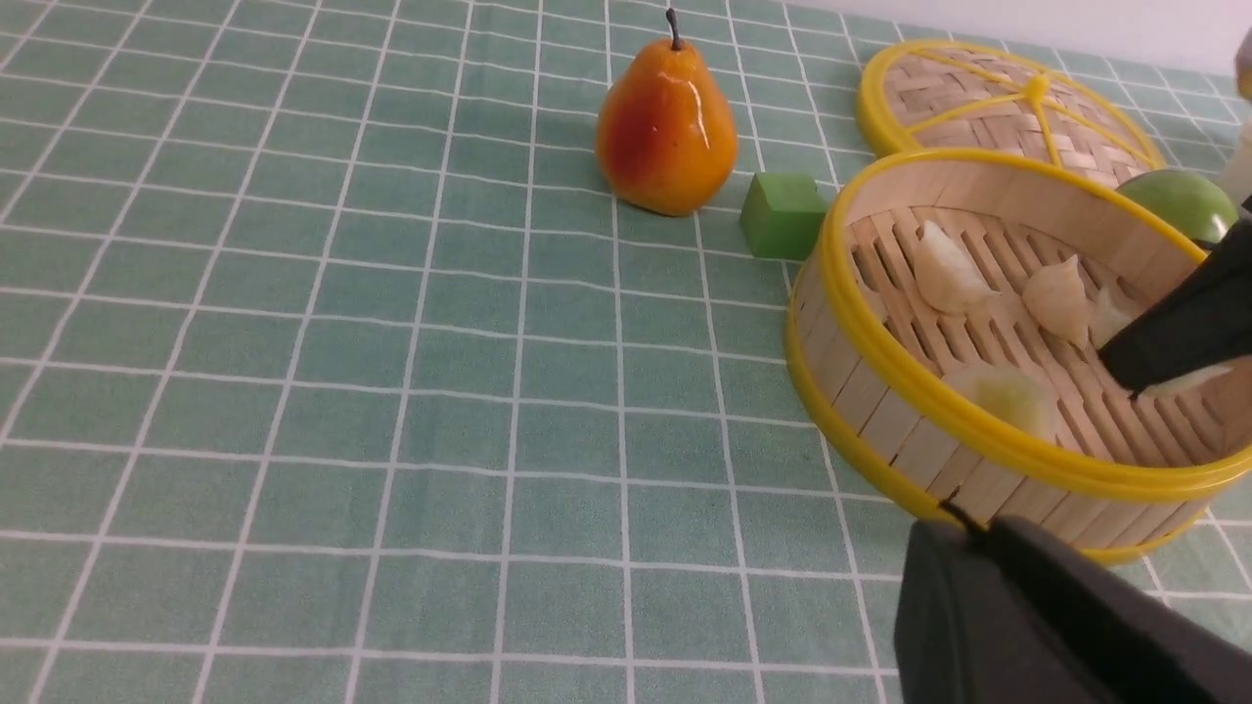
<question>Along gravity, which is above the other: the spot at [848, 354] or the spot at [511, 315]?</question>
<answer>The spot at [848, 354].</answer>
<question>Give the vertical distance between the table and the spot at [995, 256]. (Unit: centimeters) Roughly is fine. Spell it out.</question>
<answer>Two centimetres.</answer>
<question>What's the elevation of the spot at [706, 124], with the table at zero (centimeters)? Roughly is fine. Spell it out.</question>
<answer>Six centimetres.</answer>
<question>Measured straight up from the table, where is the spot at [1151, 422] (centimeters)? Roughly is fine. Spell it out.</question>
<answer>Three centimetres.</answer>
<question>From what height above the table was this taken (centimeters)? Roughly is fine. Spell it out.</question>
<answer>Thirty centimetres.</answer>
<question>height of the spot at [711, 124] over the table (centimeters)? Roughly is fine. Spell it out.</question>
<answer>Six centimetres.</answer>
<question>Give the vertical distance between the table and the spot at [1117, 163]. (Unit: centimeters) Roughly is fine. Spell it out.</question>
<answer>Two centimetres.</answer>
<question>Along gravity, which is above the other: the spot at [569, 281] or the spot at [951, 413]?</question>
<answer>The spot at [951, 413].</answer>
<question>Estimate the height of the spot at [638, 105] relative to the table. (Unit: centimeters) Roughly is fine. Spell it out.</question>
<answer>Six centimetres.</answer>
